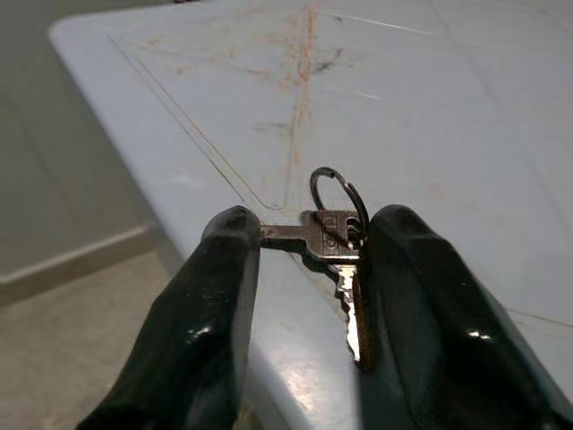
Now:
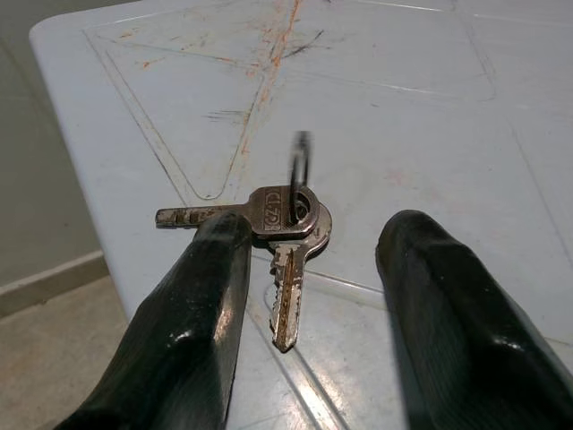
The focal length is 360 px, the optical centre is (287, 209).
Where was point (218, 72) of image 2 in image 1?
[253, 84]
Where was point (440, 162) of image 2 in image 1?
[468, 178]
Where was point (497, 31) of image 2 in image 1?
[492, 59]
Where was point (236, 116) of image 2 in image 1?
[281, 129]
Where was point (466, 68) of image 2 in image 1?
[472, 92]
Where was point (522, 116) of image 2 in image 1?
[526, 138]
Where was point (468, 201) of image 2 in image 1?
[497, 213]
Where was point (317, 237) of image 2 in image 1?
moved
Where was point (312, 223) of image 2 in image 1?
moved
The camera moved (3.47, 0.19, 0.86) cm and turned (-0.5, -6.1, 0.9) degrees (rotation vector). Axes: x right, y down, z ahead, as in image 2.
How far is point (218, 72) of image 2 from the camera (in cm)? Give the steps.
In image 1: (253, 84)
Lens distortion: small
Corrected for the turn = (253, 84) rotated by (0.5, 6.1, -0.9) degrees = (289, 81)
Disparity in x = 289 − 218 = 71 px
Pixels from centre = 289 − 287 = 2 px
Depth = (focal length × move right − pixels from centre × move ahead) ÷ disparity = (360 × 3.47 − 2 × 0.86) ÷ 71 = (1249.2 − 1.72) ÷ 71 = 1247.48 ÷ 71 = 17.6 cm
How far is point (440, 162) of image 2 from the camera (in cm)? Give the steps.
In image 1: (468, 178)
Lens distortion: small
Corrected for the turn = (468, 178) rotated by (0.5, 6.1, -0.9) degrees = (519, 169)
Disparity in x = 519 − 440 = 79 px
Pixels from centre = 519 − 287 = 232 px
Depth = (focal length × move right − pixels from centre × move ahead) ÷ disparity = (360 × 3.47 − 232 × 0.86) ÷ 79 = (1249.2 − 199.52) ÷ 79 = 1049.68 ÷ 79 = 13.3 cm
